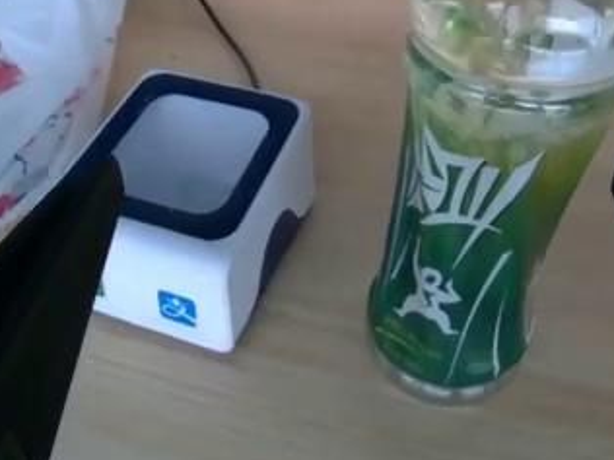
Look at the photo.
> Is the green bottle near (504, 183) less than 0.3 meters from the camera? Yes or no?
Yes.
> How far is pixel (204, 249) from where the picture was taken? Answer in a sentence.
From the viewpoint of this photo, pixel (204, 249) is 0.262 meters away.
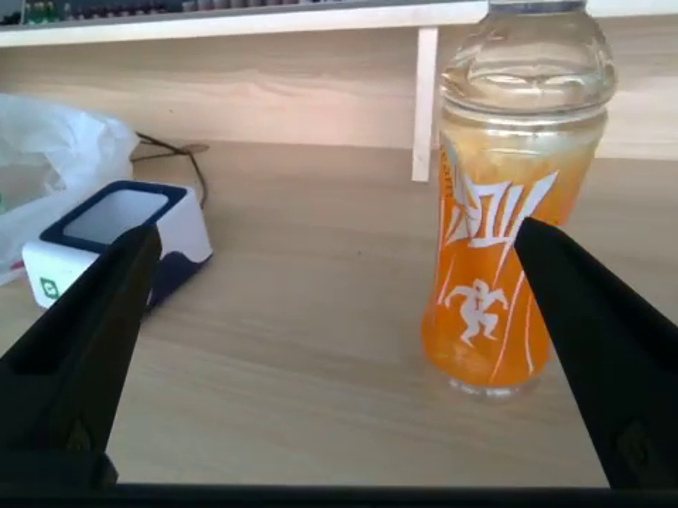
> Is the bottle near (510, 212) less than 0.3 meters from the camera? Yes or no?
Yes.
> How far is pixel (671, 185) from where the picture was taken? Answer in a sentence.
From the viewpoint of this photo, pixel (671, 185) is 0.476 meters away.
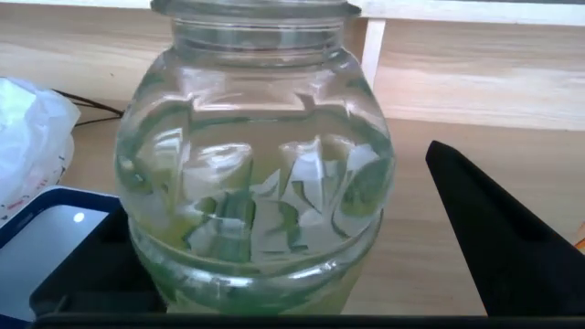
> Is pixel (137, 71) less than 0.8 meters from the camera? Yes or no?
Yes.
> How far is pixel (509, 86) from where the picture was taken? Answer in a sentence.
From the viewpoint of this photo, pixel (509, 86) is 0.410 meters away.
